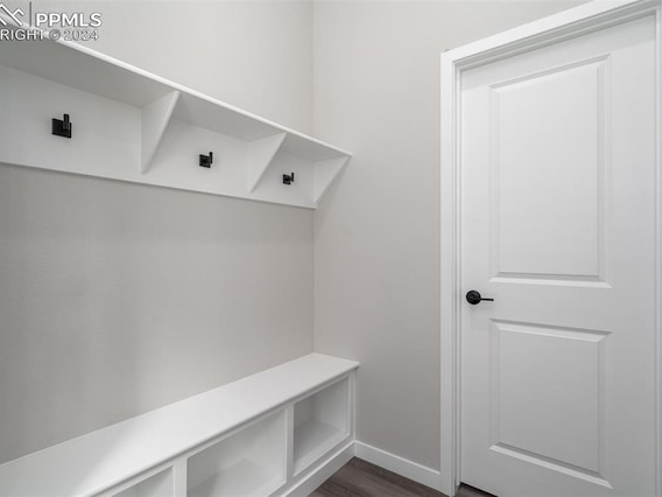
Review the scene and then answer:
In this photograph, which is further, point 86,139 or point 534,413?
point 534,413

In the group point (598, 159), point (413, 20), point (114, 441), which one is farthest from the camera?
point (413, 20)

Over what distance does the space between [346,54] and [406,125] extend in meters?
0.58

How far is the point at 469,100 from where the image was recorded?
5.53ft

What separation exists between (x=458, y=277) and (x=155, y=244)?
1.31m

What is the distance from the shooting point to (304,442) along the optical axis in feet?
5.97

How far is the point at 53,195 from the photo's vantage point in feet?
3.70

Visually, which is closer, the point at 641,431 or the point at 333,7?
the point at 641,431

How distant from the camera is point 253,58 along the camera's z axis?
70.4 inches

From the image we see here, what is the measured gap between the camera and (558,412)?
4.89 ft

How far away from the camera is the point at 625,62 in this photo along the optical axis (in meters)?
1.36

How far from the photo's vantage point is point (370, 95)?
1924 millimetres

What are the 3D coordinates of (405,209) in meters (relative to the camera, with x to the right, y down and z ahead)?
(0.37, -0.19, 1.81)

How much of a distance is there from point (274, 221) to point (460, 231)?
92cm

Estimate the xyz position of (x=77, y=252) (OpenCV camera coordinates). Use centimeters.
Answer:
(-83, 1, 118)

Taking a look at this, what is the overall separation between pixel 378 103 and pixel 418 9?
0.45 metres

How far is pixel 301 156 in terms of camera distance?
1.99m

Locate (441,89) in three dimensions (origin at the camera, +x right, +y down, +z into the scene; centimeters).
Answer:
(51, -73, 169)

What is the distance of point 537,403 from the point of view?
1.53 metres

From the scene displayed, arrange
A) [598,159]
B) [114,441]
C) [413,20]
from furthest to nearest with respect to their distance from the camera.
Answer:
[413,20] > [598,159] > [114,441]

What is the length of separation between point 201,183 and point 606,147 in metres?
1.60

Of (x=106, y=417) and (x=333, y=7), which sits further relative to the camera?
(x=333, y=7)

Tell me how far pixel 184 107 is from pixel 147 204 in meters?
0.38
